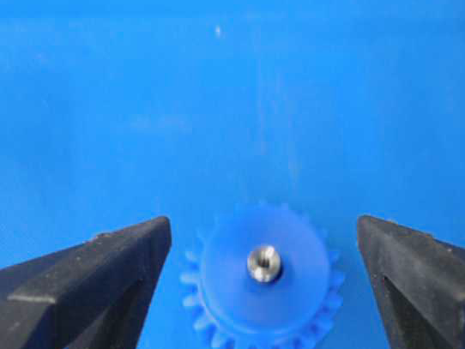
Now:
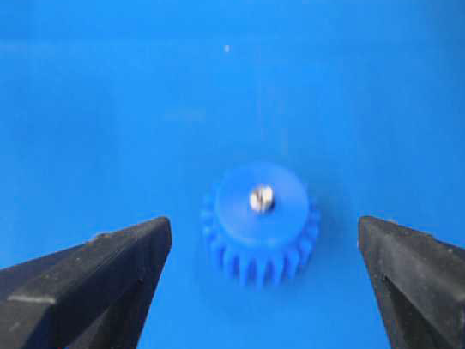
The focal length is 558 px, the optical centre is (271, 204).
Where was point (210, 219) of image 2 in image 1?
[194, 282]
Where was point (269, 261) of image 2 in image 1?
[275, 347]
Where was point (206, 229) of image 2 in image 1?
[188, 298]
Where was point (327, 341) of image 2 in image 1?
out of view
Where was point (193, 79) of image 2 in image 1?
[176, 72]
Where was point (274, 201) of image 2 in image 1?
[282, 268]
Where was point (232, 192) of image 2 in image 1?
[223, 251]
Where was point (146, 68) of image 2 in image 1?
[114, 56]
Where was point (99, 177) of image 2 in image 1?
[47, 210]
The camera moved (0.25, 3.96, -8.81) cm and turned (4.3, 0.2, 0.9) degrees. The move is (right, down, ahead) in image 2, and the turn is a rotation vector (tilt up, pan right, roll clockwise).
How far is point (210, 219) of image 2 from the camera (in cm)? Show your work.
In image 1: (194, 282)
Lens distortion: small
Corrected for the turn = (194, 282) rotated by (-4.3, -0.2, -0.9) degrees = (193, 327)
Parallax in y = 327 - 219 = 108 px
Pixels from centre = 327 - 204 = 123 px
Depth = (focal length * move down - pixels from centre * move ahead) / parallax = (558 * 3.96 - 123 * (-8.81)) / 108 = (2209.68 - (-1083.63)) / 108 = 3293.31 / 108 = 30.5 cm
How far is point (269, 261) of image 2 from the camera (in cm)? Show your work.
In image 1: (275, 347)
Lens distortion: small
Corrected for the turn = (275, 347) rotated by (-4.3, -0.2, -0.9) degrees = (276, 393)
Parallax in y = 393 - 261 = 132 px
Pixels from centre = 393 - 204 = 189 px
Depth = (focal length * move down - pixels from centre * move ahead) / parallax = (558 * 3.96 - 189 * (-8.81)) / 132 = (2209.68 - (-1665.09)) / 132 = 3874.77 / 132 = 29.4 cm
